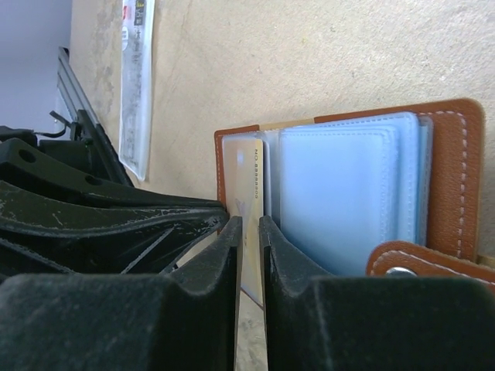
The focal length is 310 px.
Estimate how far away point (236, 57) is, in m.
0.190
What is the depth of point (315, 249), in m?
0.126
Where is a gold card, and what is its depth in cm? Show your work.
Location: (243, 150)
Endpoints: (242, 134), (244, 291)
Size in the image = √((244 - 242)² + (291 - 134)²) = 157 px
Real size ≈ 9.0 cm
Distance = focal length × real size / size in the image = 310 × 9.0 / 157 = 17.8 cm
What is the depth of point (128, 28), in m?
0.300
